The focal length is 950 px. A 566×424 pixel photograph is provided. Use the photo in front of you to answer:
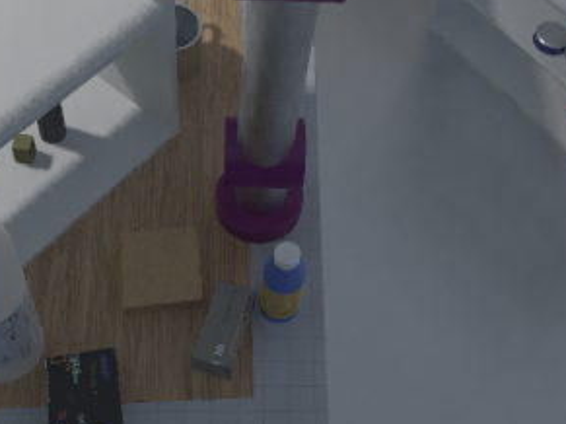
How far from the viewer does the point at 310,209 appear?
1.290 metres

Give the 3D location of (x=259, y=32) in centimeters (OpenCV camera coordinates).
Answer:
(-2.2, -16.6, 87.0)

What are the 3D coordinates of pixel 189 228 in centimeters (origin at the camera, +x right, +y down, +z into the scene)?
(-11.9, 2.0, 123.1)

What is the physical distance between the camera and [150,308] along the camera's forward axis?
118.4 centimetres

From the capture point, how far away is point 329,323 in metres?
2.042

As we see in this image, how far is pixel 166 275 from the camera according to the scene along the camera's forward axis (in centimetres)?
119.6

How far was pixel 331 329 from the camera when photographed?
2035 millimetres

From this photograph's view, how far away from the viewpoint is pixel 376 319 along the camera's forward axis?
2.053 meters

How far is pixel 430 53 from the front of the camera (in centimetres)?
244.1

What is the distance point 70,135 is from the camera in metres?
1.309
